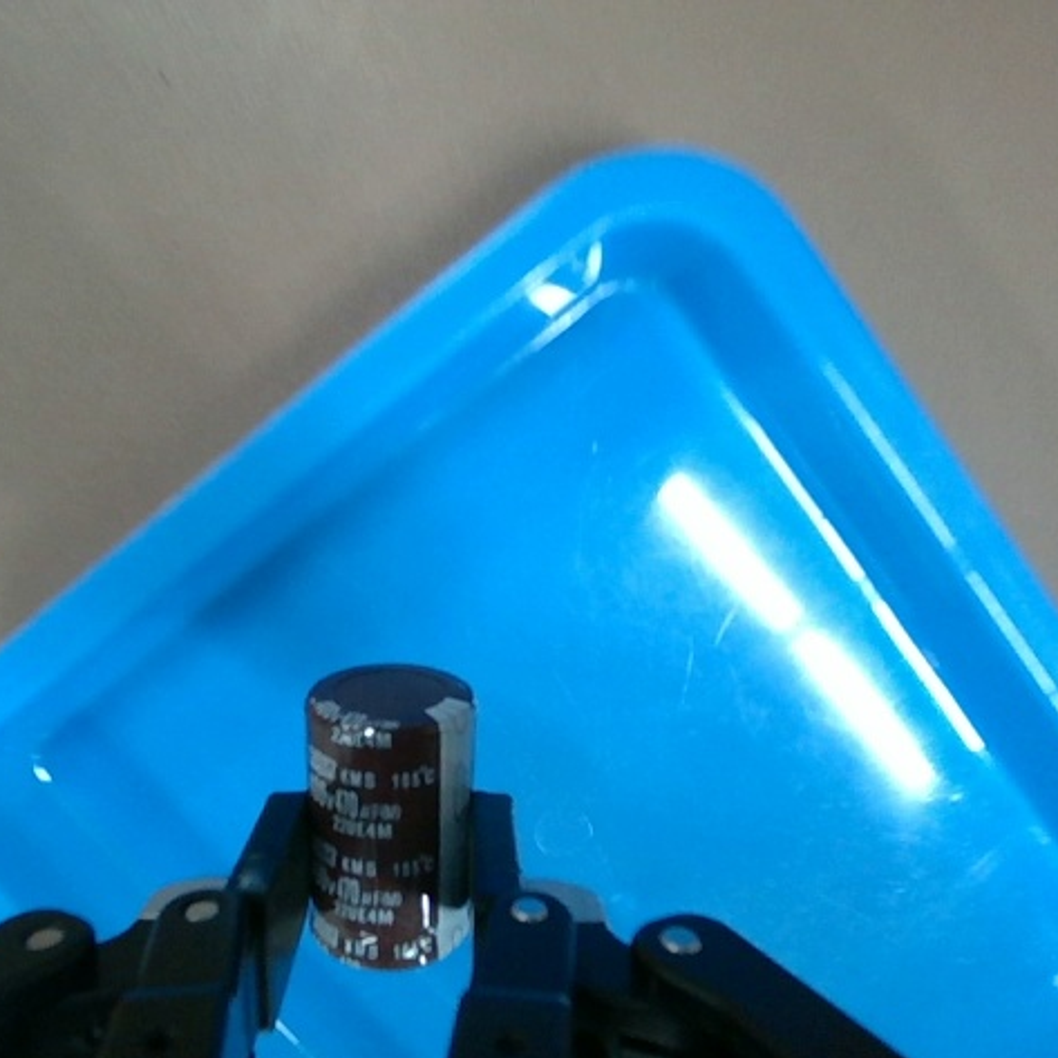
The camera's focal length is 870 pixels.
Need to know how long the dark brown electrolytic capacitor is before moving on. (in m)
0.053
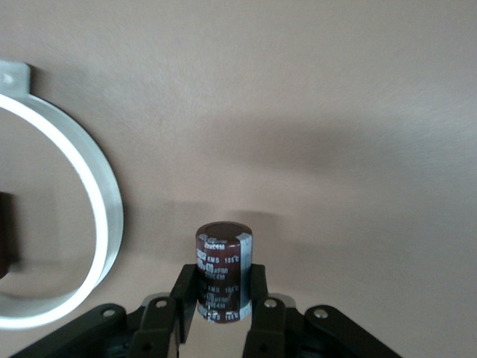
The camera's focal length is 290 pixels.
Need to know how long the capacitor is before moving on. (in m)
0.053
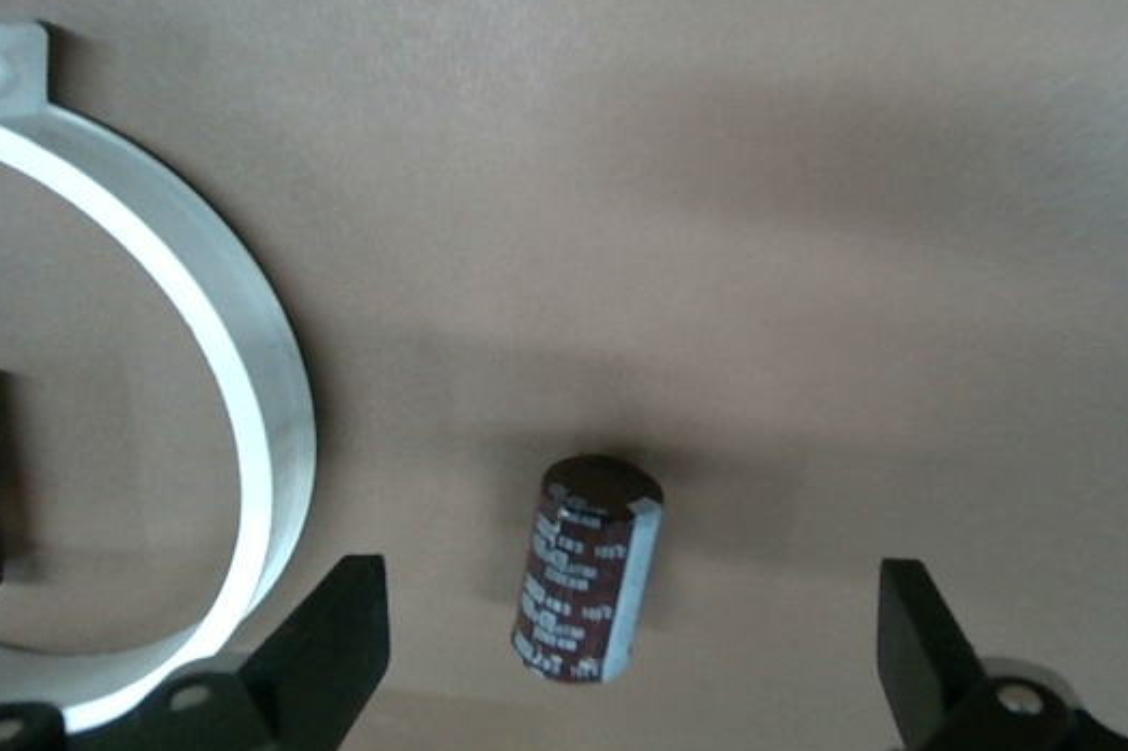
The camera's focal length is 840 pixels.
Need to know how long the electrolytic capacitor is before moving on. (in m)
0.054
